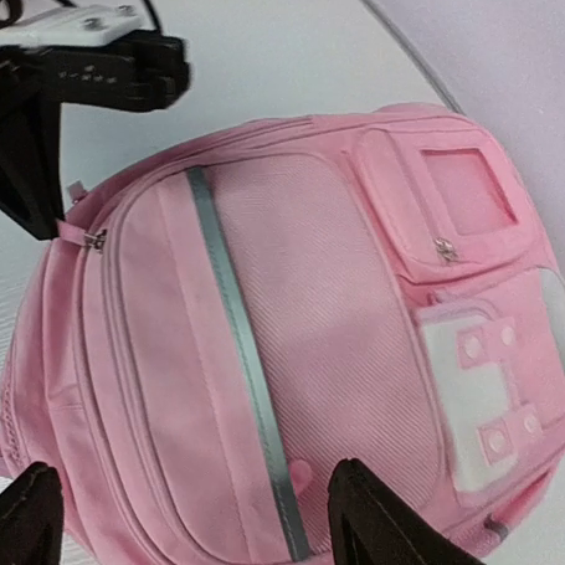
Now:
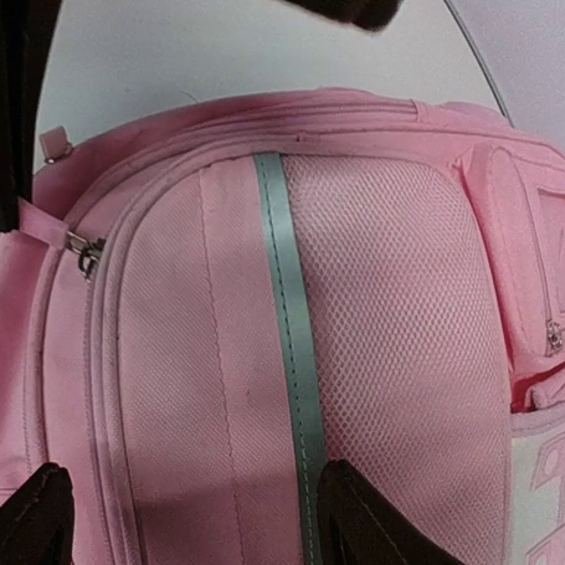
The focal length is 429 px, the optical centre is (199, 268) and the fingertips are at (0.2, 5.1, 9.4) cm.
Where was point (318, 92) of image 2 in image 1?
[238, 127]
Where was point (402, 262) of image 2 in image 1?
[297, 217]
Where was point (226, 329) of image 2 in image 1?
[182, 266]
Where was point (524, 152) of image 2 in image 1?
[407, 126]
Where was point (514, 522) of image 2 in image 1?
[447, 395]
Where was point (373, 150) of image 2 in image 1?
[267, 153]
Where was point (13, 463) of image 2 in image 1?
[68, 389]
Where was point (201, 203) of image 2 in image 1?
[160, 201]
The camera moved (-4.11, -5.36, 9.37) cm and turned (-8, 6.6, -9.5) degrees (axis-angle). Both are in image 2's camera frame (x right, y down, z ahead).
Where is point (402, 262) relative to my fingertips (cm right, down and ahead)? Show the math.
Match in image 1: (297, 217)
Lens distortion: too large to triangulate
Depth: about 13.7 cm
Right of the camera: about 7.0 cm
Down from the camera: about -0.2 cm
From the fingertips = (right, down, depth) - fingertips = (7.0, -0.2, 13.7) - (0.2, 5.1, 9.4) = (6.8, -5.3, 4.3) cm
If I closed now, would that point be between the fingertips? no
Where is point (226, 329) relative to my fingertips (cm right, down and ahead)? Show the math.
Match in image 1: (182, 266)
Lens distortion: small
Corrected for the turn = (182, 266) rotated by (8, -6.6, 9.5) degrees = (137, 198)
Parallax in y = 198 - 329 = -131 px
Pixels from centre = 198 - 268 = -70 px
Depth = (focal length * move down - pixels from centre * move ahead) / parallax = (429 * (-5.36) - (-70) * 9.37) / (-131) = (-2299.44 - (-655.9)) / (-131) = -1643.54 / (-131) = 12.5 cm
Right of the camera = (x - centre x) * depth / focal length = (226 - 199) * 12.5 / 429 = 0.8 cm
Down from the camera = (y - centre y) * depth / focal length = (329 - 268) * 12.5 / 429 = 1.8 cm
From the fingertips = (right, down, depth) - fingertips = (0.8, 1.8, 12.5) - (0.2, 5.1, 9.4) = (0.6, -3.3, 3.1) cm
If I closed now, would that point be between the fingertips? no
